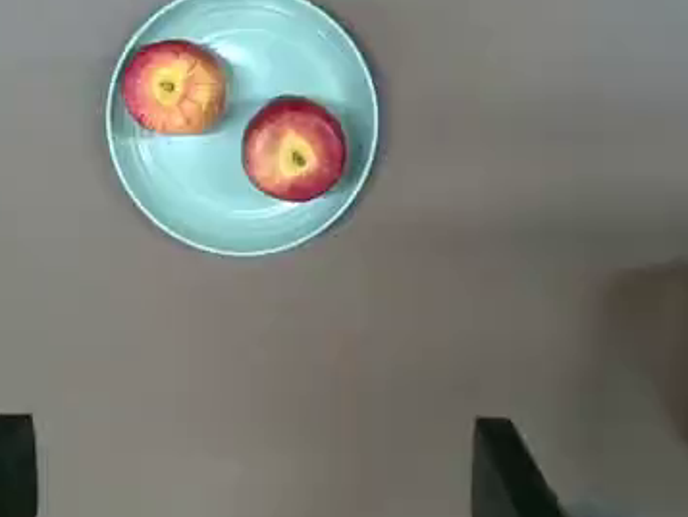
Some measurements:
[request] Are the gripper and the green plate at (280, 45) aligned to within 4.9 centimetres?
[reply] No
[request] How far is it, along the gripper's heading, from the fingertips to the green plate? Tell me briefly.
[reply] About 41.8 centimetres.
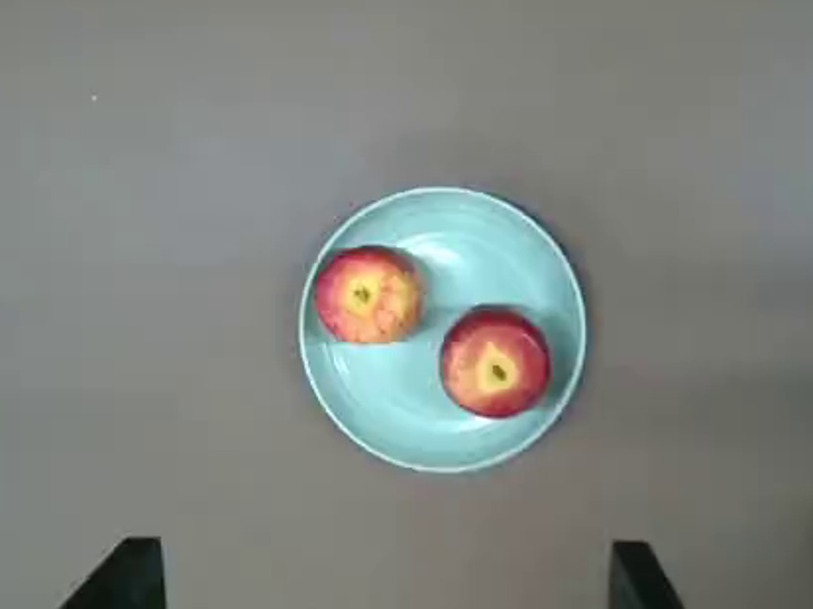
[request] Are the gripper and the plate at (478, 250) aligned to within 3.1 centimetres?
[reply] No
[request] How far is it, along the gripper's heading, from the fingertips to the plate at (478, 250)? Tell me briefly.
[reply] About 39.4 centimetres.
